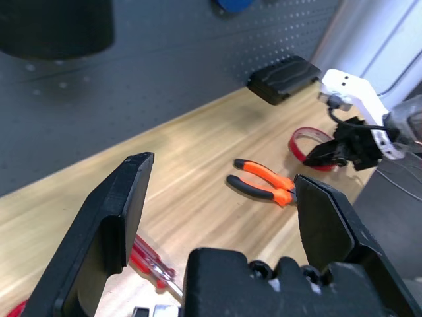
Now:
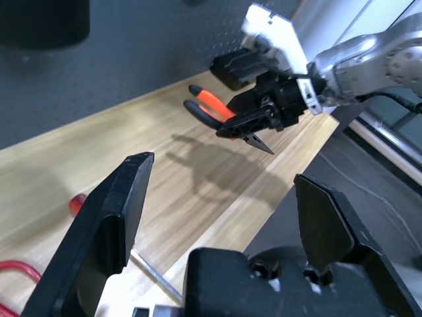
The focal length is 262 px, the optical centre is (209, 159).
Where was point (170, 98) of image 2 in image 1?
[208, 117]
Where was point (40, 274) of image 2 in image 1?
hidden
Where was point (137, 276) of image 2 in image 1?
hidden
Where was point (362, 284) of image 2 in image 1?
on the gripper
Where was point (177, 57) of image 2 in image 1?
[212, 74]
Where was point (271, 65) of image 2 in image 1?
moved
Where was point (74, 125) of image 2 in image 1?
[112, 150]
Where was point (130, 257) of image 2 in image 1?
[171, 291]
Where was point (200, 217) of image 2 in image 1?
[247, 244]
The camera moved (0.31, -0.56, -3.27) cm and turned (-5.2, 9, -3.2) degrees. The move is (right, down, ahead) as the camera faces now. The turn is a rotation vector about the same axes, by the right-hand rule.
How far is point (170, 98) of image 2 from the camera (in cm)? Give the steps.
Same point in image 1: (208, 117)
Lens distortion: small
Corrected for the turn = (208, 117) rotated by (5.2, -9, 3.2) degrees = (169, 90)
Shift in y = 90 − 98 = -8 px, too small to triangulate
Depth by eye ≈ 48.6 cm
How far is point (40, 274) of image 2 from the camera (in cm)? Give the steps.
Same point in image 1: hidden, so can't triangulate
Depth by eye ≈ 25.2 cm
